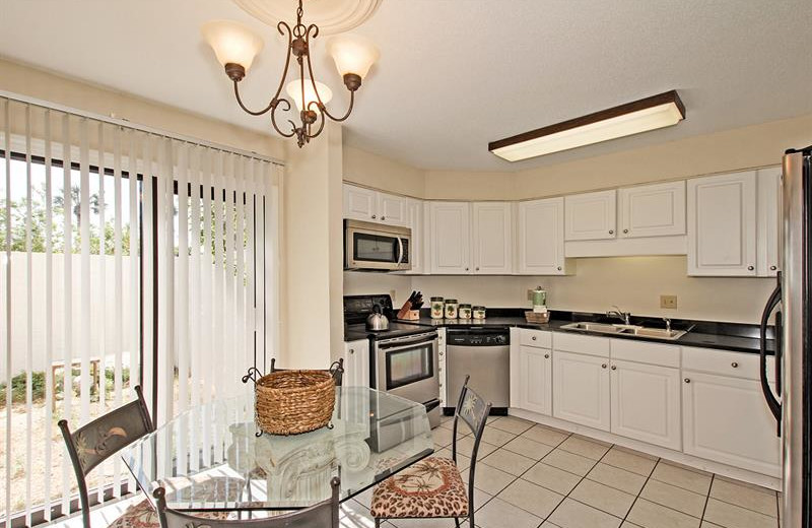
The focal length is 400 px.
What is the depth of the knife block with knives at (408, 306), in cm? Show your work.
Opposite edges: (421, 291), (400, 319)
Actual size: about 35.7 cm
Size in the image = sqrt((421 - 400)^2 + (319 - 291)^2) = 35 px
Depth = focal length * actual size / size in the image = 400 * 35.7 / 35 = 408.0 cm
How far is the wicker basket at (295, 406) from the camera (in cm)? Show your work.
Opposite edges: (254, 402), (335, 402)
Actual size: about 32.0 cm
Size in the image = 335 - 254 = 81 px
Depth = focal length * actual size / size in the image = 400 * 32.0 / 81 = 158.0 cm
